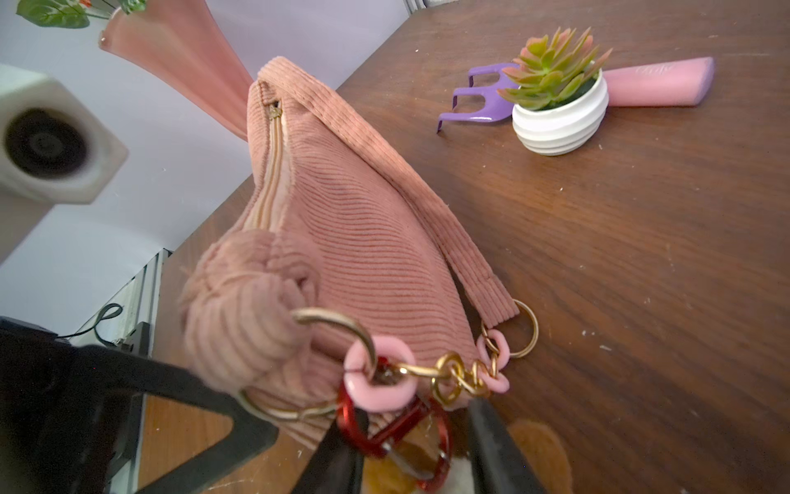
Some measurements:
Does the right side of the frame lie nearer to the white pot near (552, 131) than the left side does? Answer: yes
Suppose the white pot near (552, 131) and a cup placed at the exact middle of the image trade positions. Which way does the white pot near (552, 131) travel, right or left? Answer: left
